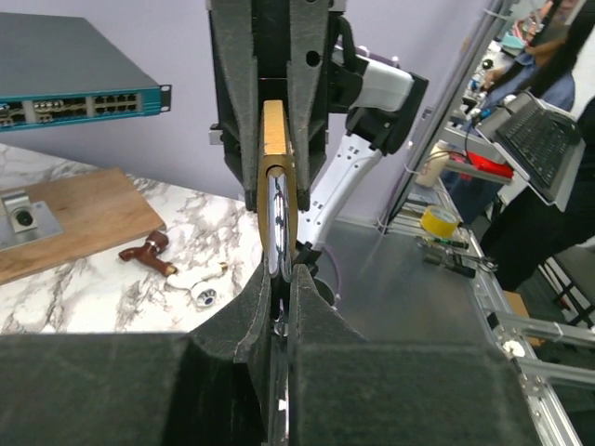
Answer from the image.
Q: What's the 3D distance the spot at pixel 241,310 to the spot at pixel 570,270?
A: 2148 mm or so.
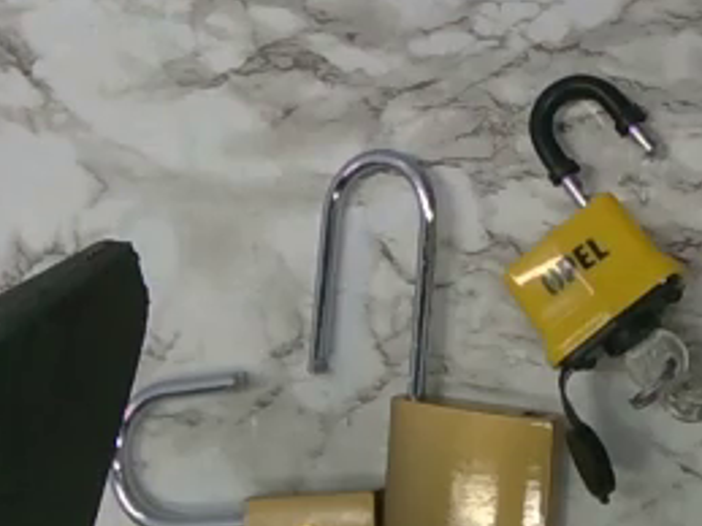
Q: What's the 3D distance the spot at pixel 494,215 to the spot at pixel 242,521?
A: 140 mm or so.
